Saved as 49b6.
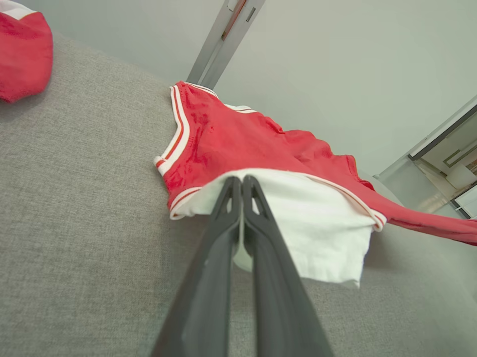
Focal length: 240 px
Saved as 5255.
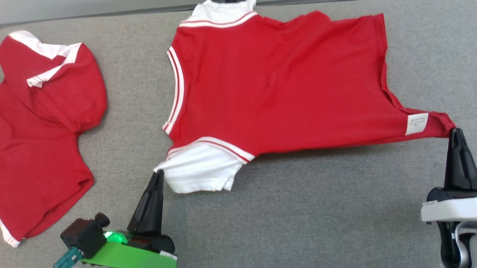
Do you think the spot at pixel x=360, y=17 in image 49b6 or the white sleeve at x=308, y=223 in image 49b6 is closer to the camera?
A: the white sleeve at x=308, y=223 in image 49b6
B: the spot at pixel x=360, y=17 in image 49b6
A: the white sleeve at x=308, y=223 in image 49b6
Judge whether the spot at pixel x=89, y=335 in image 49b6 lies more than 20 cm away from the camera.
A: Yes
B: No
B: No
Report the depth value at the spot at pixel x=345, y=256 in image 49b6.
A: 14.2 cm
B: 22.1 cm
A: 14.2 cm
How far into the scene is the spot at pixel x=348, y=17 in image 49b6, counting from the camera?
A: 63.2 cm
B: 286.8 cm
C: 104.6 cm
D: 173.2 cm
A: 63.2 cm
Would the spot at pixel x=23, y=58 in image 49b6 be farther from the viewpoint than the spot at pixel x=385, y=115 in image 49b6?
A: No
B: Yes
A: No
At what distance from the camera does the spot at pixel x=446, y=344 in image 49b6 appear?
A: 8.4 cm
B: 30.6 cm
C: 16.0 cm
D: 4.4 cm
B: 30.6 cm
